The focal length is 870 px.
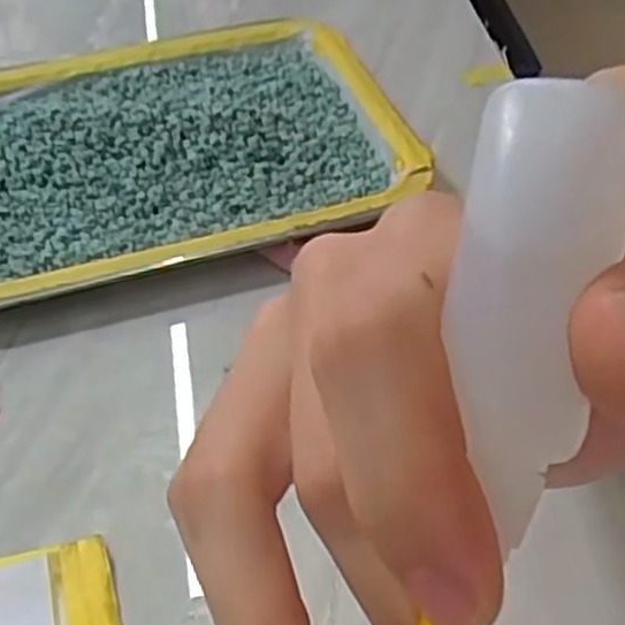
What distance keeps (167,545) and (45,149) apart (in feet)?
0.75

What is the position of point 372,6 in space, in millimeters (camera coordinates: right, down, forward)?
(41, -213, 634)

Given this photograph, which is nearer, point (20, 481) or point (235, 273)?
point (20, 481)

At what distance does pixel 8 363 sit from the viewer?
38.0 centimetres

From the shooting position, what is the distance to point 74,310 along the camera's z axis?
39.2 cm

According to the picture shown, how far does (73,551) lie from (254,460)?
0.20 metres

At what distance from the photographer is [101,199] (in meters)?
0.44

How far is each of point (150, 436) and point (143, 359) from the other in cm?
4.5

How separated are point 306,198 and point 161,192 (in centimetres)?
7.3

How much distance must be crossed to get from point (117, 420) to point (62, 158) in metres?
0.16

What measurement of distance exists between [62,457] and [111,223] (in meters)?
0.13

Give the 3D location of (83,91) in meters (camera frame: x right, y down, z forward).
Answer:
(-0.132, -0.126, 0.507)

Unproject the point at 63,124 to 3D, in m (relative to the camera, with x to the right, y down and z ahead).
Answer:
(-0.129, -0.097, 0.456)

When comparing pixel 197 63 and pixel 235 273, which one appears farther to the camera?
pixel 197 63

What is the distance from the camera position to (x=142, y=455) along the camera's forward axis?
0.34m

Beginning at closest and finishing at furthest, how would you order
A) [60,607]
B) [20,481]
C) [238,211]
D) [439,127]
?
1. [60,607]
2. [20,481]
3. [238,211]
4. [439,127]

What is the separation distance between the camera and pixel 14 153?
451 mm

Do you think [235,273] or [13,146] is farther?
[13,146]

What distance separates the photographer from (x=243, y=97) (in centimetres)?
47.6

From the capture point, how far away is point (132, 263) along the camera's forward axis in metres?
0.40

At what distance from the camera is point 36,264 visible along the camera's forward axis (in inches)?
15.95

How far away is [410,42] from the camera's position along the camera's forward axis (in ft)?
1.93

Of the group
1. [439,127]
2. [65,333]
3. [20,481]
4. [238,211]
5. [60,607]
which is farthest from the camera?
[439,127]
